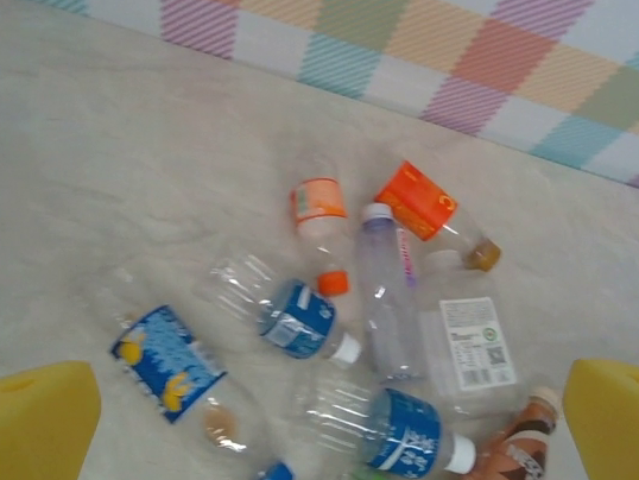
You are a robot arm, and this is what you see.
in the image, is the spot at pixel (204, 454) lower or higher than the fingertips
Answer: lower
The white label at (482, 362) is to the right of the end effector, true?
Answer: yes
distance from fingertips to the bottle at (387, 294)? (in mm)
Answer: 364
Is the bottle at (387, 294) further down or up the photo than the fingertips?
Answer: up
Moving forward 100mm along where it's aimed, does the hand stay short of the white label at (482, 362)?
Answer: yes
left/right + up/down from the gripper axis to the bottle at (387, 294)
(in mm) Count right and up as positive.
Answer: (58, -198)
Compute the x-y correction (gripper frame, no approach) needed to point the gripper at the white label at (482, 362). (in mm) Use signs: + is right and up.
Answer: (146, -248)
